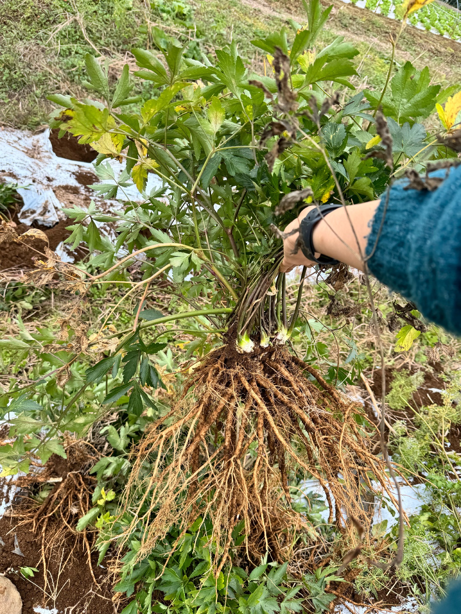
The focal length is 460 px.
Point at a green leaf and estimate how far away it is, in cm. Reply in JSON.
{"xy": [407, 95], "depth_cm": 47.1}
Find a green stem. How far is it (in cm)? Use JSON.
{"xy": [171, 319], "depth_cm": 56.4}
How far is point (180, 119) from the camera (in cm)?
52.8
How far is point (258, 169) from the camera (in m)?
0.507
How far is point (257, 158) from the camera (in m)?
0.521
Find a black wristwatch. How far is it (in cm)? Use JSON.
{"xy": [309, 230], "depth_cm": 44.2}
